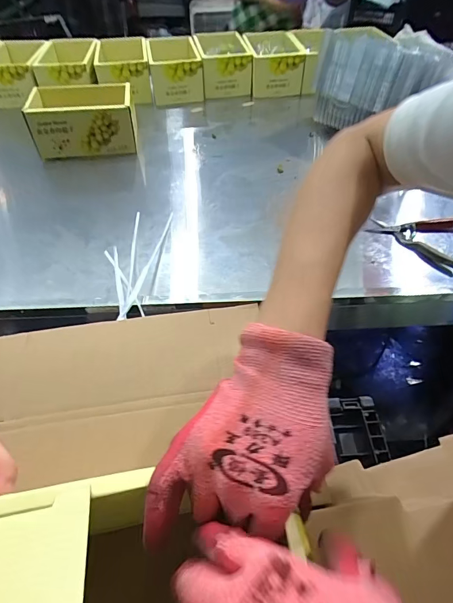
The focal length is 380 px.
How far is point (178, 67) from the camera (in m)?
1.038
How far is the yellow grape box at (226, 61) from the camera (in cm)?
110.6
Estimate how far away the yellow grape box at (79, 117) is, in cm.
91.5
